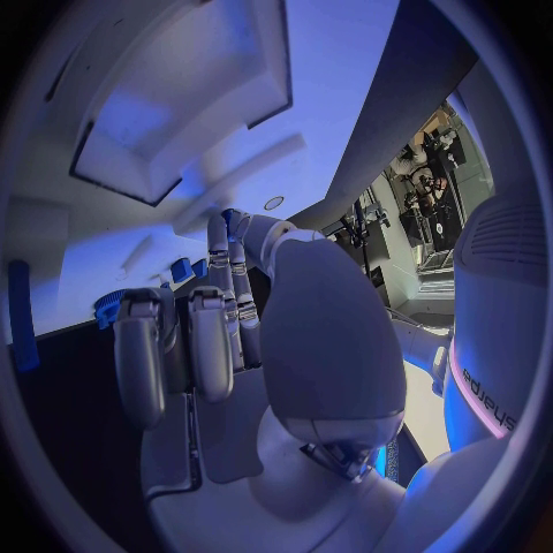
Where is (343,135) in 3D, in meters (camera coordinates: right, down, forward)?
(0.063, -0.099, 0.107)

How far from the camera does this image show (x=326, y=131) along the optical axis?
0.313 ft

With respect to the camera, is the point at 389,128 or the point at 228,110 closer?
the point at 228,110

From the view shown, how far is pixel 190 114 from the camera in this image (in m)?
0.038

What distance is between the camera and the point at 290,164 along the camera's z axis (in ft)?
0.363

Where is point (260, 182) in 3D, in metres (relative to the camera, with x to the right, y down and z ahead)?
(-0.009, -0.060, 0.117)

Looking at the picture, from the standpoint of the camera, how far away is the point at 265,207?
0.166 metres

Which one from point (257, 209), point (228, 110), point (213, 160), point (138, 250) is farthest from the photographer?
point (257, 209)

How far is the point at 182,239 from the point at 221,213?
4.6 cm

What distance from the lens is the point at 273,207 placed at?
0.178 metres

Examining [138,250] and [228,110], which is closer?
[228,110]

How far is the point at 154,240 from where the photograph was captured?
0.110m

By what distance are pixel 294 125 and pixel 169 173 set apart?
0.245 ft

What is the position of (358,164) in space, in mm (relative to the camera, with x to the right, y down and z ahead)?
(129, -132, 187)

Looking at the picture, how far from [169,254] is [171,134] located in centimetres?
12.6

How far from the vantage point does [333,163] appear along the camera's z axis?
148mm

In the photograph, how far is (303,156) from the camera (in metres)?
0.106

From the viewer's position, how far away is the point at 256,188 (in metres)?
0.122

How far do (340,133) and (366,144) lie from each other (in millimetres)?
75

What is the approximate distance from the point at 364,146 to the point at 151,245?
24.4 centimetres

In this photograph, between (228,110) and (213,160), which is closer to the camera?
(228,110)

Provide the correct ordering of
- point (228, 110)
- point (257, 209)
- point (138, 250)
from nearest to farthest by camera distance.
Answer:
point (228, 110), point (138, 250), point (257, 209)

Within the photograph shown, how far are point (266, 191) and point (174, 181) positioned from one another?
0.304ft
